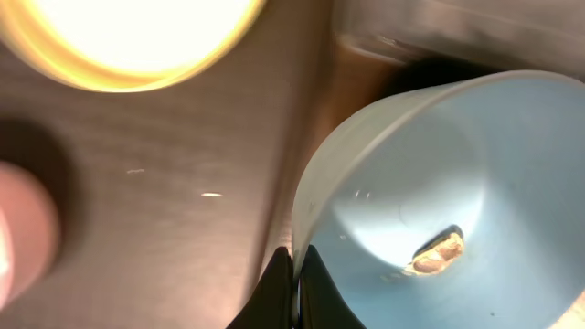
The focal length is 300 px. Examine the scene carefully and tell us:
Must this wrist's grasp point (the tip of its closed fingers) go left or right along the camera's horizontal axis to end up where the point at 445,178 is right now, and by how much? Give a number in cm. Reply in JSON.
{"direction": "right", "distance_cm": 7.1}

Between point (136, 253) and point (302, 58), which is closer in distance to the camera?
point (302, 58)

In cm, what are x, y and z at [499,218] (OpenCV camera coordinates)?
(9.6, 2.6, 13.5)

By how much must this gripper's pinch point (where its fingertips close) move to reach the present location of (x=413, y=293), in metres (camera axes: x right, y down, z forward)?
(0.060, 0.028, 0.047)

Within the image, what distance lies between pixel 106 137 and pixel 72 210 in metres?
0.061

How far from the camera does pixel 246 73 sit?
18.9 cm

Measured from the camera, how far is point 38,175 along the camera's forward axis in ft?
0.698

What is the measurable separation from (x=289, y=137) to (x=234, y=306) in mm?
123

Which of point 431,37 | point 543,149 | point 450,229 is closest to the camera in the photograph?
point 543,149

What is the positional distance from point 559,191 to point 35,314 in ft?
1.111

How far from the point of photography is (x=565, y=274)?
121 millimetres

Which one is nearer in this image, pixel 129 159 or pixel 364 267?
pixel 364 267

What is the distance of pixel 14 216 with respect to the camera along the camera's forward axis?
0.588 ft

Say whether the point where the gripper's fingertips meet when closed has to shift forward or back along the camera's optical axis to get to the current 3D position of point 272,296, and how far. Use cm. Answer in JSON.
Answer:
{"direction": "back", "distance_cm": 3.2}

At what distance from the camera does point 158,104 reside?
19.6cm

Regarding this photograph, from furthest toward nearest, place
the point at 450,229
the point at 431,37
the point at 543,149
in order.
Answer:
the point at 431,37 > the point at 450,229 > the point at 543,149

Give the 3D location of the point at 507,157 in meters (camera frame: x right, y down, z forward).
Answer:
(0.093, -0.002, 0.125)

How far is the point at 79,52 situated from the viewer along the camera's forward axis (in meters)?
0.190

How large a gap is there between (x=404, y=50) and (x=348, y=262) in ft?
0.417

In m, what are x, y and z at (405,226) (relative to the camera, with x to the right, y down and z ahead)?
(0.056, 0.030, 0.142)

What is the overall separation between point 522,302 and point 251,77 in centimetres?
18.0

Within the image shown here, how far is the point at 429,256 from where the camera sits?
0.145 meters

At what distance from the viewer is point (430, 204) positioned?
13.9cm

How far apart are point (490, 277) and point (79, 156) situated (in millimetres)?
258

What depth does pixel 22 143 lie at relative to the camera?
21.1 centimetres

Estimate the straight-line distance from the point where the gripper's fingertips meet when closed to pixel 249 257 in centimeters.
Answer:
11.3
